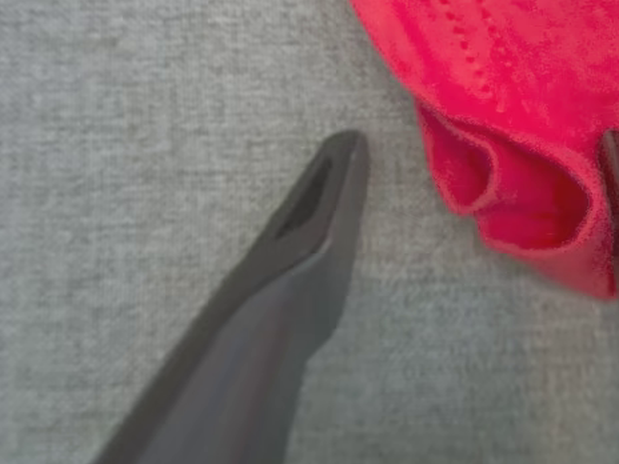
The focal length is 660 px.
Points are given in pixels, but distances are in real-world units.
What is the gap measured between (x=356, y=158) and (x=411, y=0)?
0.078ft

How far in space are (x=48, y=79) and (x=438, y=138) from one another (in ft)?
0.20

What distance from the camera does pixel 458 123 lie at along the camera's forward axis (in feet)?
0.28

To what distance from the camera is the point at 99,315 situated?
0.11m

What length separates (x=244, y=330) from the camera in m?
0.08

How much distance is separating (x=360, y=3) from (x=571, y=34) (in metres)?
0.03

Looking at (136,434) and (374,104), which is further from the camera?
(374,104)

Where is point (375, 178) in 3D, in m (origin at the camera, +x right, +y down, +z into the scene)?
(0.010, -0.008, 0.095)

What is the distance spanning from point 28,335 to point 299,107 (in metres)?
0.05

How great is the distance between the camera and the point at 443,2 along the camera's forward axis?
0.287 ft

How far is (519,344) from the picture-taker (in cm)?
9.2

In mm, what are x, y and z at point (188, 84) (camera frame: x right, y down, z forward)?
(-18, -22, 102)

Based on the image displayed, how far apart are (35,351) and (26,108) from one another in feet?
0.12

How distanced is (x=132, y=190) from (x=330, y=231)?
0.116 feet

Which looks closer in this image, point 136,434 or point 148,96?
point 136,434

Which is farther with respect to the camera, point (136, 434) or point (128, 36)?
point (128, 36)

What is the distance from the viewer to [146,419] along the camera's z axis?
0.07 meters

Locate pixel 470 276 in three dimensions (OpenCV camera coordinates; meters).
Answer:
(0.023, 0.007, 0.093)

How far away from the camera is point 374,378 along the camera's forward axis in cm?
9.7

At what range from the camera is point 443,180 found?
0.299ft

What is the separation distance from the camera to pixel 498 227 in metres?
0.09
